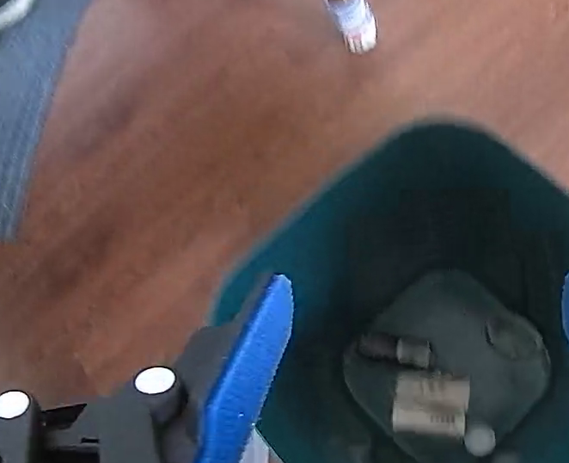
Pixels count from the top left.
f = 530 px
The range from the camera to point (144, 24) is 847 millimeters.
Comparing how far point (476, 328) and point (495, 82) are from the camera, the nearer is point (476, 328).
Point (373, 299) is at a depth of 516 millimeters.
